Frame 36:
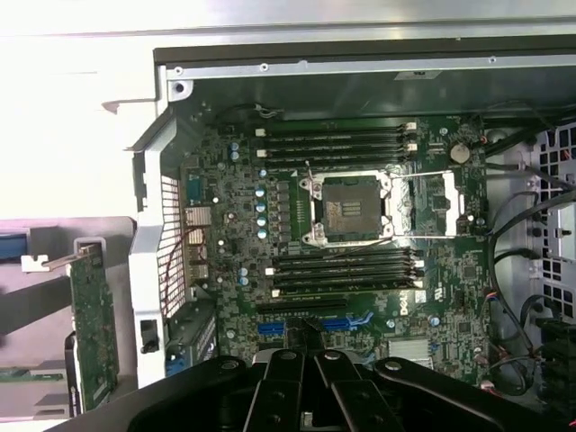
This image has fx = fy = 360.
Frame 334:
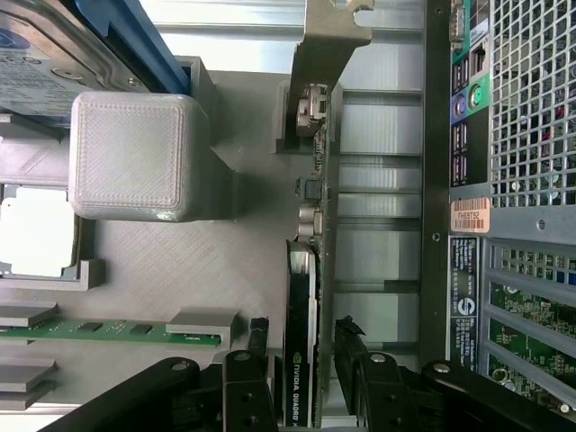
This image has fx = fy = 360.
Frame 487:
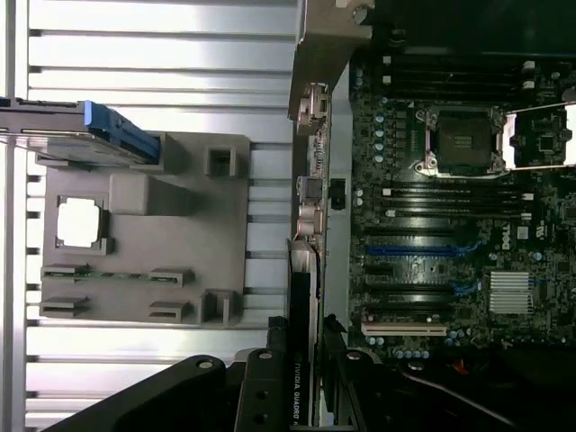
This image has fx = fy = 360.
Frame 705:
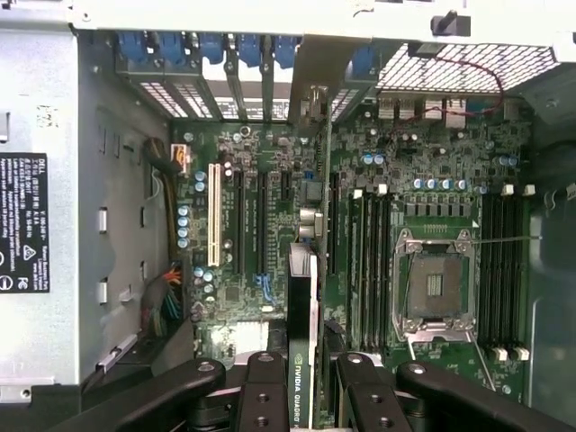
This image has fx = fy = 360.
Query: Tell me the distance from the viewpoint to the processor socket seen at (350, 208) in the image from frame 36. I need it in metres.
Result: Approx. 0.358 m.
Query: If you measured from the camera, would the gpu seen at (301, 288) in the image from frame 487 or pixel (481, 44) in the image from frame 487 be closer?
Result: The gpu seen at (301, 288) in the image from frame 487.
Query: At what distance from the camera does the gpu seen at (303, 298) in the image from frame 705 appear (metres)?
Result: Approx. 0.132 m.
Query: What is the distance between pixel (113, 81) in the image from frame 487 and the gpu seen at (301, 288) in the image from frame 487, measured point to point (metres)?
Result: Approx. 0.365 m.
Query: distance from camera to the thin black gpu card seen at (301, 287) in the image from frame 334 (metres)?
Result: Approx. 0.141 m.
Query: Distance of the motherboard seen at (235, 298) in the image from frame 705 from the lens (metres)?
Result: Approx. 0.312 m.
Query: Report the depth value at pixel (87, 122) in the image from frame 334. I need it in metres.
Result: Approx. 0.077 m.
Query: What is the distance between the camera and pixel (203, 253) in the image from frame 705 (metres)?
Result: Approx. 0.307 m.
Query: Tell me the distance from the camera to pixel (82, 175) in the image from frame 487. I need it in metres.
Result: Approx. 0.381 m.
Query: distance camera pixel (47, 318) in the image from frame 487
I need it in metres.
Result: Approx. 0.389 m.
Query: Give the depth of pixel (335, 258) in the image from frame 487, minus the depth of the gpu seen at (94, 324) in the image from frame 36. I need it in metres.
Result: -0.093 m.
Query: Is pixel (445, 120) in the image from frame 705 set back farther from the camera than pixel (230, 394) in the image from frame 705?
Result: Yes.
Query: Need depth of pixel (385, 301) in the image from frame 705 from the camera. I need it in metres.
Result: Approx. 0.318 m.
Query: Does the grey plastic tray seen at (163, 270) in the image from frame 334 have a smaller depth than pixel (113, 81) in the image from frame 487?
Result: Yes.
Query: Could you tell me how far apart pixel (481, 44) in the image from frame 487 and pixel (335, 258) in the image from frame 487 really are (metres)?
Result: Approx. 0.289 m.
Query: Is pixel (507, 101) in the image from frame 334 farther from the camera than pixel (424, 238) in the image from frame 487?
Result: No.
